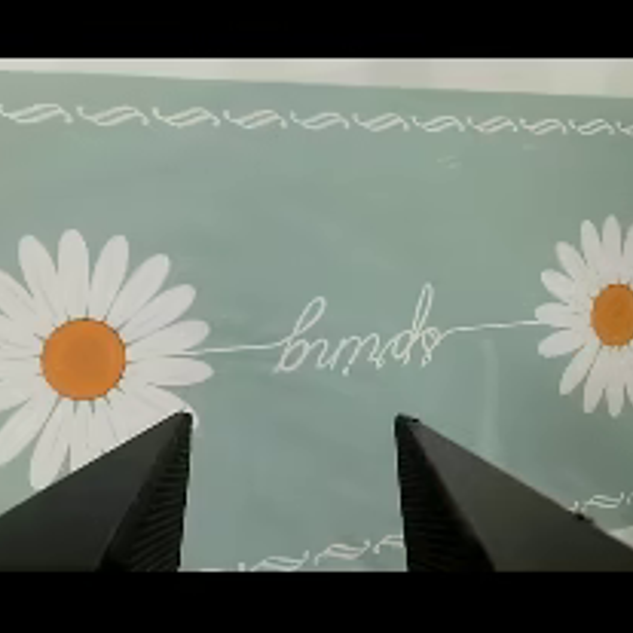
Quick one: depth of the spot at <178, 279>? (in cm) -> The spot at <178, 279> is at a depth of 35.7 centimeters.
Quick one: depth of the spot at <81, 227>? (in cm) -> The spot at <81, 227> is at a depth of 34.0 centimeters.
Quick one: depth of the spot at <350, 218>? (in cm) -> The spot at <350, 218> is at a depth of 39.0 centimeters.
Quick one: depth of the spot at <337, 108>? (in cm) -> The spot at <337, 108> is at a depth of 38.6 centimeters.
Quick one: depth of the spot at <90, 215>? (in cm) -> The spot at <90, 215> is at a depth of 34.1 centimeters.
